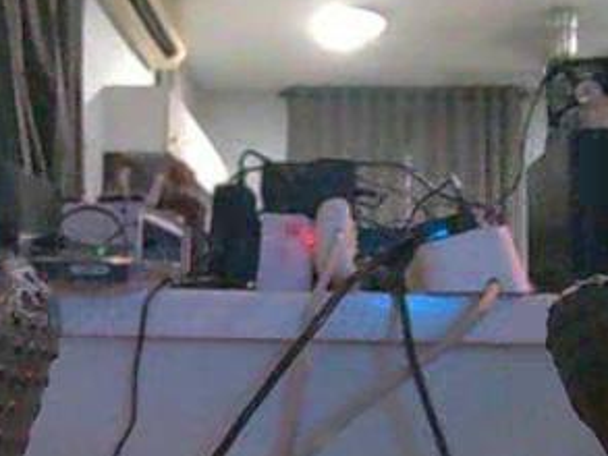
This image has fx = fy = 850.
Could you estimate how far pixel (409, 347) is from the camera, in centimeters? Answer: 54.6cm
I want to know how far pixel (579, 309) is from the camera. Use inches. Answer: 4.1in
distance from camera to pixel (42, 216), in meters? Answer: 0.785m
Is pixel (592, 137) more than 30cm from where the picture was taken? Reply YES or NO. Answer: YES
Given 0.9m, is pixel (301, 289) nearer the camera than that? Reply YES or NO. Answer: YES
